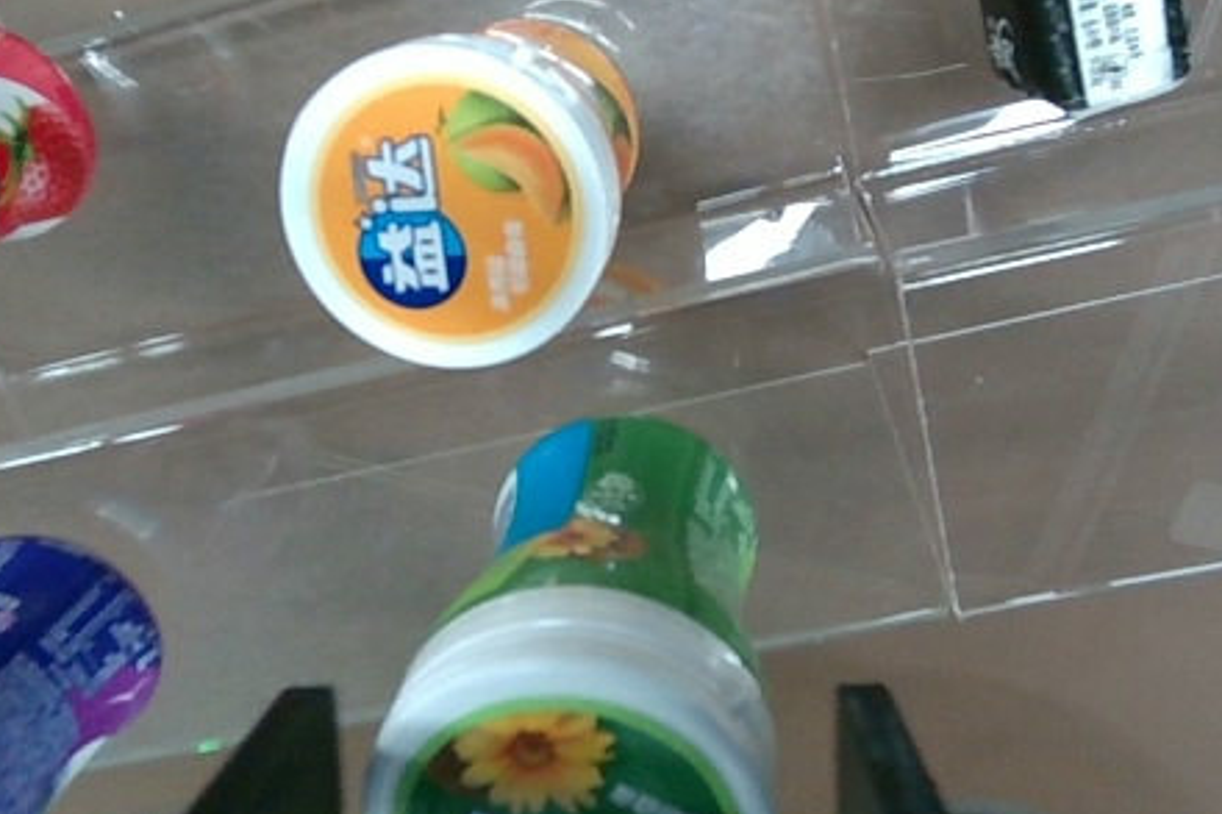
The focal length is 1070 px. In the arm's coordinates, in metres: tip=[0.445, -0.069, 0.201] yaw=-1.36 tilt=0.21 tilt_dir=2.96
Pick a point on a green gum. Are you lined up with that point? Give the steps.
Green gum: pixel (584, 768)
Going straight down, the gripper lands at: (594, 713)
Gap right in the image ≈ 0.002 m
Gap up in the image ≈ 0.008 m (as if seen from straight overhead; perspective puts the point's pixel below the landing spot)
Image right, in the arm's axes = (cos(yaw), sin(yaw)) = (cos(-1.36), sin(-1.36)) = (0.209, -0.978)
Image up, in the arm's axes = (-sin(yaw), cos(yaw)) = (0.978, 0.209)
Move = gap right × image right + gap up × image up = 0.002 × (0.209, -0.978) + 0.008 × (0.978, 0.209) = (0.008, 0.000) m
New position = tip + move = (0.445, -0.069) + (0.008, 0.000) = (0.453, -0.069) m
Length of the move = √(0.008² + 0.000²) = 0.008 m
Lined up (within 0.02 m)? 0.008 < 0.02, so yes
